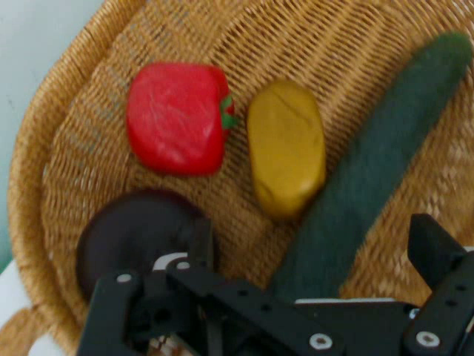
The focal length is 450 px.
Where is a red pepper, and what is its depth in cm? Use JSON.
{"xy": [178, 119], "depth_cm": 26.9}
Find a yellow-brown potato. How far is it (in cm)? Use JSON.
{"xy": [285, 148], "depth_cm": 27.4}
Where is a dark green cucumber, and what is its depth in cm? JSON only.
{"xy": [370, 179], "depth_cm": 27.6}
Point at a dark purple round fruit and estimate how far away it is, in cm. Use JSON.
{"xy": [134, 233], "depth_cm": 25.0}
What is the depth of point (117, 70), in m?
0.32
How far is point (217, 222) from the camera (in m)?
0.31
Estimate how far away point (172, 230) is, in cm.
25.1
